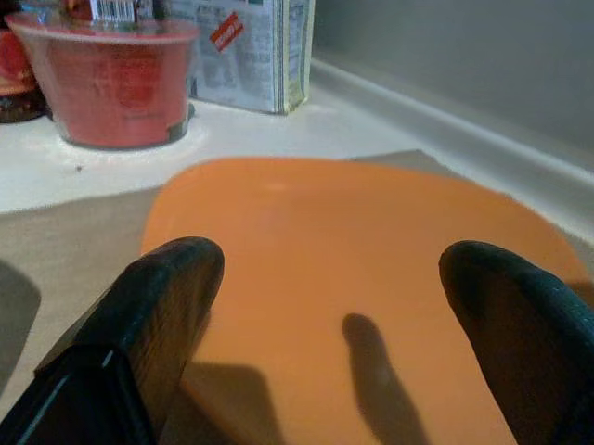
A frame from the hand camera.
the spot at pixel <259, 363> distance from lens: 5.4 in
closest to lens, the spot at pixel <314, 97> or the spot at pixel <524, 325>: the spot at pixel <524, 325>
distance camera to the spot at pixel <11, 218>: 7.9 in
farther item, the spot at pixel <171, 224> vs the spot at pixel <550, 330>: the spot at pixel <171, 224>
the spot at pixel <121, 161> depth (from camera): 10.9 in
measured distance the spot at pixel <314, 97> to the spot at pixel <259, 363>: 15.3 in
